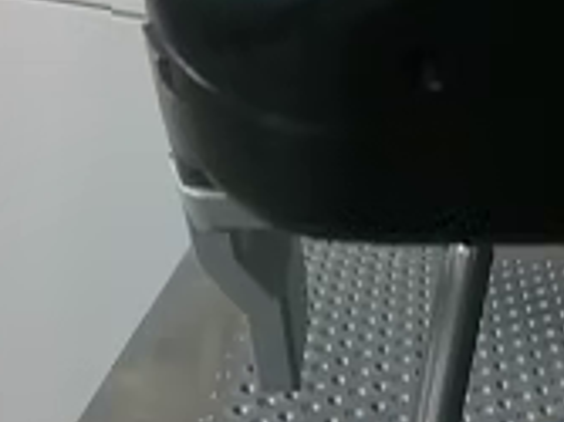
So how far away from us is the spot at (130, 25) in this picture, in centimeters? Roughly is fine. 118
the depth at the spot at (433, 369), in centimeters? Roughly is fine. 24
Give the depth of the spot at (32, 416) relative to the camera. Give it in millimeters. 1375
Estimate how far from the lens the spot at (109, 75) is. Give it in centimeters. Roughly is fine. 120
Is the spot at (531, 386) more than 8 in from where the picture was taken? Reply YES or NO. YES
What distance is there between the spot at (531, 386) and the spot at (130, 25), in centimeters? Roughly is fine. 80
